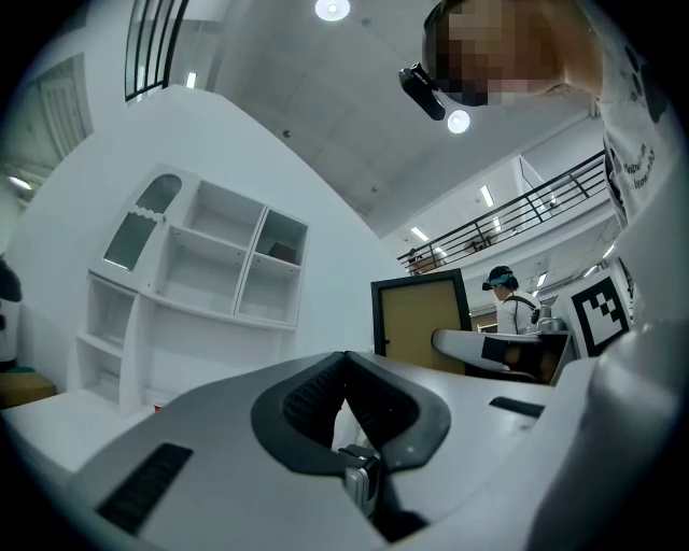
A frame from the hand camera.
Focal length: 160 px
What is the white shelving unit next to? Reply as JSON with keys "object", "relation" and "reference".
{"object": "white shelving unit", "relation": "next to", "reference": "white wall"}
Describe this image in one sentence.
A fisheye view over a gripper's black-edged jaws shows a white shelving unit against a white wall, with people, a dark-framed panel and a railed upper level in a bright indoor space.
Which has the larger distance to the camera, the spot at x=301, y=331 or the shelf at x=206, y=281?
the spot at x=301, y=331
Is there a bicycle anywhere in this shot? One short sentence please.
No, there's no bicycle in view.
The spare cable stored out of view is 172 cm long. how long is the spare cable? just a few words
172 cm long
